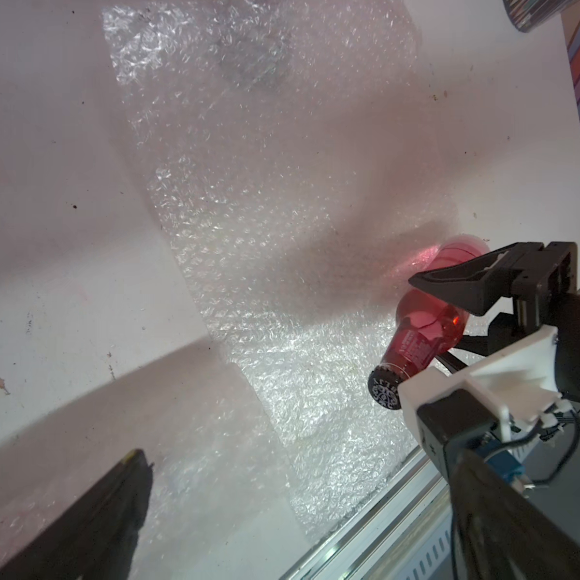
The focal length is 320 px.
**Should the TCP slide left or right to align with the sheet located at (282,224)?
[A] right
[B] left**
[B] left

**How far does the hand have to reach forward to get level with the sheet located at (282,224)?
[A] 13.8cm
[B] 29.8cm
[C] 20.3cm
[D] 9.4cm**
[C] 20.3cm

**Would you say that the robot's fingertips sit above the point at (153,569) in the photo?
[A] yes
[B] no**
[A] yes

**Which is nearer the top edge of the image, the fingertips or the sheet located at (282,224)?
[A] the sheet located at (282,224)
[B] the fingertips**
[A] the sheet located at (282,224)

